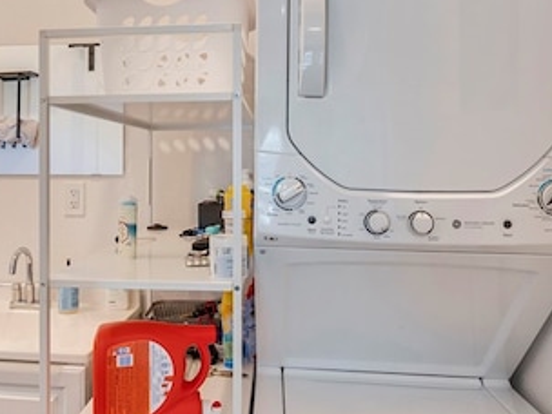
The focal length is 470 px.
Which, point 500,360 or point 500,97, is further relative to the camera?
point 500,360

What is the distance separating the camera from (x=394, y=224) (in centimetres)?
100

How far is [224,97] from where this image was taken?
908mm

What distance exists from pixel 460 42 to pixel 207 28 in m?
0.53

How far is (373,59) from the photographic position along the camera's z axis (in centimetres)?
98

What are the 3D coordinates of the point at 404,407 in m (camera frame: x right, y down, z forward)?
(0.29, 0.46, 1.14)

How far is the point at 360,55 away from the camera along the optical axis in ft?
3.22

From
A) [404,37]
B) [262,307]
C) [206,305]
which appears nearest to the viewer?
[404,37]

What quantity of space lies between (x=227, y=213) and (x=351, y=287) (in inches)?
13.8

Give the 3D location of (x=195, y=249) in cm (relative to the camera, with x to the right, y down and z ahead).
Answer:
(-20, 10, 111)

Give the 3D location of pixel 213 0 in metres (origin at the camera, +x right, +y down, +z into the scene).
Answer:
(-0.16, -0.53, 1.14)

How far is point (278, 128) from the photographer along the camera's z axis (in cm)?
99

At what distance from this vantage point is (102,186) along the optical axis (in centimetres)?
179

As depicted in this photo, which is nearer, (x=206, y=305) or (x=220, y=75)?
(x=220, y=75)

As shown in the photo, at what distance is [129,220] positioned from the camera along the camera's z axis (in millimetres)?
1262

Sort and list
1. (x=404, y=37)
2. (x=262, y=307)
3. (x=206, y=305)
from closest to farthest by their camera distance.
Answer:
(x=404, y=37) → (x=262, y=307) → (x=206, y=305)

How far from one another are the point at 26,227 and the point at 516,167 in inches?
68.1

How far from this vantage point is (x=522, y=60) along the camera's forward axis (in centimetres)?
98

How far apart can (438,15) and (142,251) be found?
0.90 metres

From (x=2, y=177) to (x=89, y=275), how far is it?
1173 mm

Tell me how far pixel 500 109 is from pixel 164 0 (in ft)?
3.15

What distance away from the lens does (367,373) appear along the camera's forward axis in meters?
1.26

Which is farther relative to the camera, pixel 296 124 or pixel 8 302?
pixel 8 302
